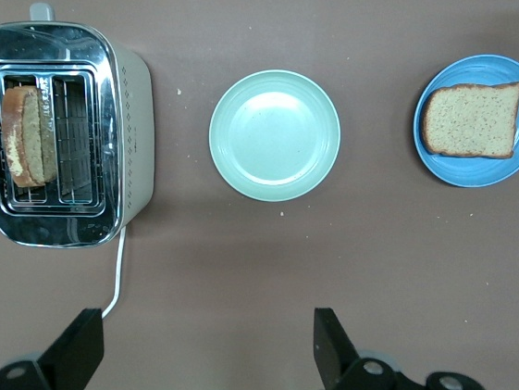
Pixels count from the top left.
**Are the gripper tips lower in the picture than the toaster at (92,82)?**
yes

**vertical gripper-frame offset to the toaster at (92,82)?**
up 0.145 meters

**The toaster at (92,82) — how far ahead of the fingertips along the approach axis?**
roughly 0.227 meters

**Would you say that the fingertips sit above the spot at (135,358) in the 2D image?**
yes

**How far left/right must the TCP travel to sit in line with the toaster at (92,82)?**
left 0.138 meters

